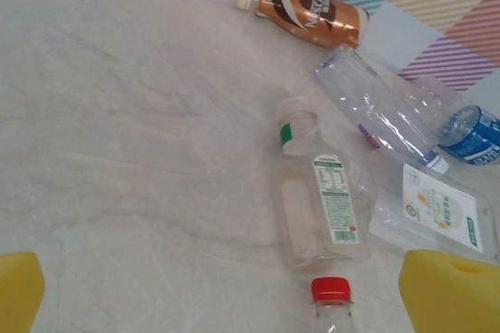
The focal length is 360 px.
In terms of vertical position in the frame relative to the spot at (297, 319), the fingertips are further up.
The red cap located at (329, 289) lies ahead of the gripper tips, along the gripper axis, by 0.126 m.
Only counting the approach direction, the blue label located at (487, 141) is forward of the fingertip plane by 0.299 m.
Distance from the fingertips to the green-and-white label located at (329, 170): 0.235 m.
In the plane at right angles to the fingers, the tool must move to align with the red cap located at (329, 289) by 0.085 m right and 0.154 m down.
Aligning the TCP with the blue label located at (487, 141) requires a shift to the right.
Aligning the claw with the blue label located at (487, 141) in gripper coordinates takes 0.314 m right and 0.114 m down.
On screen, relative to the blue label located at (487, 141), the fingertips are lower.
